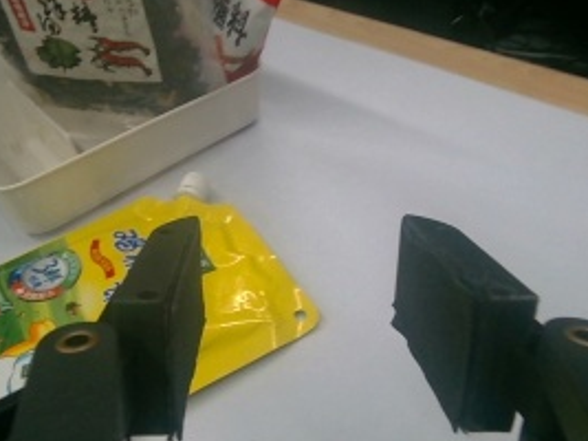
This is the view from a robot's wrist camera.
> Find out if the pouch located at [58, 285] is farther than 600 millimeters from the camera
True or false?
false
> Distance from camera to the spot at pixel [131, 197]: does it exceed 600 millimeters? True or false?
false
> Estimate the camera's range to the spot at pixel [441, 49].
515 millimeters
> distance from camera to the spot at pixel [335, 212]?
327 millimeters
